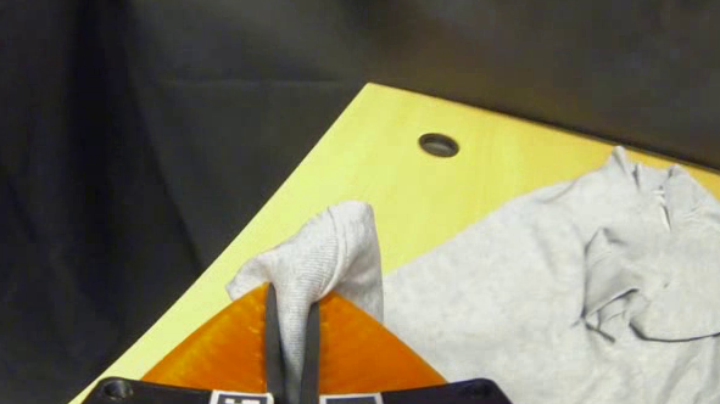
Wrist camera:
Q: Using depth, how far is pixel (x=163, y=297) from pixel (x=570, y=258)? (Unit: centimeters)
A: 73
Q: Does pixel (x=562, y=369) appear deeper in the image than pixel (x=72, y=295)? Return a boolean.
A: False
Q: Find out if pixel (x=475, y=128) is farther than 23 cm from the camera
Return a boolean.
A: True
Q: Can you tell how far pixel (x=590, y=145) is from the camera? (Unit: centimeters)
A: 51
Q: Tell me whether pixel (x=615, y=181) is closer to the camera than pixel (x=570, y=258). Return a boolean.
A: False
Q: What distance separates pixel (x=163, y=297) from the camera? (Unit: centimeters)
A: 72
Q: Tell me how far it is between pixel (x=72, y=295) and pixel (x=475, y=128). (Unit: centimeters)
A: 67
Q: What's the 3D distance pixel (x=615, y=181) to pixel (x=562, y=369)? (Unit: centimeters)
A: 29
